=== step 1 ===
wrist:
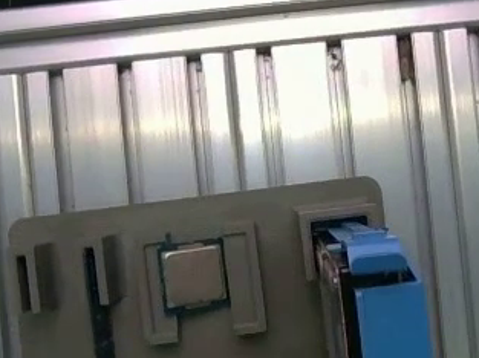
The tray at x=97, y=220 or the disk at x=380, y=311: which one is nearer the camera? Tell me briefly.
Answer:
Closer: the disk
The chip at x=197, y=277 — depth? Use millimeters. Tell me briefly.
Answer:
That's 326 millimeters.
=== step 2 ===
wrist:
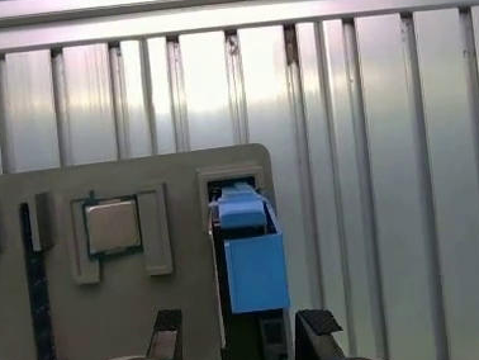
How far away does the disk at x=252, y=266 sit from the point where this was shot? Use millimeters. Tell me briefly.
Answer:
The depth is 182 millimeters.
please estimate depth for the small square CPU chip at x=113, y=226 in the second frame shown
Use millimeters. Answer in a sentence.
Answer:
The small square CPU chip at x=113, y=226 in the second frame shown sits about 320 millimeters away.
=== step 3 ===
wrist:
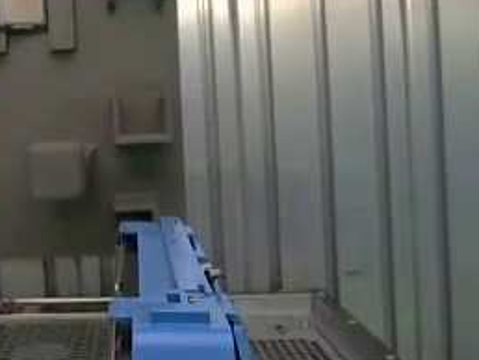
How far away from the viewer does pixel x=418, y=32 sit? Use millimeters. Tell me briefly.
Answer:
540 millimeters.
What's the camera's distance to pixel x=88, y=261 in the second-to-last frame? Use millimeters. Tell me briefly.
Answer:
It's 323 millimeters away.
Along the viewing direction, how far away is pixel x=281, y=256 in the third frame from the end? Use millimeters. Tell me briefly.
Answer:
Looks like 331 millimeters.
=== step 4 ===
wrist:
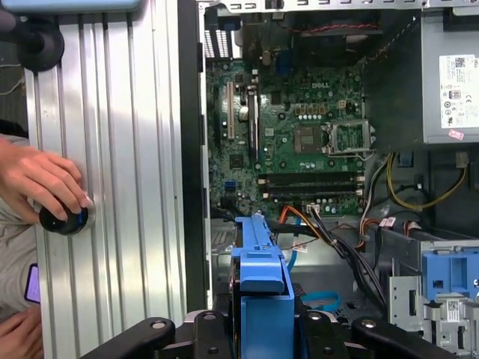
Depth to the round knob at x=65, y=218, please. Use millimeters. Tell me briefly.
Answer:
426 millimeters, roughly.
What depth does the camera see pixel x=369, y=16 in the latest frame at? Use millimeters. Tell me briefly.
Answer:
Estimated at 310 millimeters.
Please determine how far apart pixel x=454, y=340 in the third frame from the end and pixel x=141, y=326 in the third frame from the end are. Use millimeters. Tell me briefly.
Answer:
Around 210 millimeters, point to point.
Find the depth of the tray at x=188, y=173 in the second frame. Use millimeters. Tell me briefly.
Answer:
About 329 millimeters from the camera.
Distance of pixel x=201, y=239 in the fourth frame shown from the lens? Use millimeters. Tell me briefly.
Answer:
306 millimeters from the camera.
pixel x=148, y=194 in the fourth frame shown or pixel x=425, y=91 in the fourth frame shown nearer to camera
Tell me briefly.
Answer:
Going with pixel x=425, y=91 in the fourth frame shown.
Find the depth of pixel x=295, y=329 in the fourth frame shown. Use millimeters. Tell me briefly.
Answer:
Around 120 millimeters.
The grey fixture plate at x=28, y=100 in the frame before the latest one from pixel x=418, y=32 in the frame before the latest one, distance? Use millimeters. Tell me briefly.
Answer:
It comes to 279 millimeters.
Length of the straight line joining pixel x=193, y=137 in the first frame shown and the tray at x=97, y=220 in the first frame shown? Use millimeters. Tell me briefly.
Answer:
The distance is about 71 millimeters.
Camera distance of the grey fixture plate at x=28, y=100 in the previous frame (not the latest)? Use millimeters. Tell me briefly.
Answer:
Its depth is about 494 millimeters.
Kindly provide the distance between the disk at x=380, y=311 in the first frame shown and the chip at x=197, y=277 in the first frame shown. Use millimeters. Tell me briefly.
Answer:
About 161 millimeters.
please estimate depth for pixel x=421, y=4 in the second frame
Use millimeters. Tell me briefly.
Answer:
Looks like 339 millimeters.
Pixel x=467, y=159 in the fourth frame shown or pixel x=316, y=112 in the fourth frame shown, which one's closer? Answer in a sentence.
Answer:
It looks like pixel x=467, y=159 in the fourth frame shown is nearer.
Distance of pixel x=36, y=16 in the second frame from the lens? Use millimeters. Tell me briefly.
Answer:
326 millimeters.
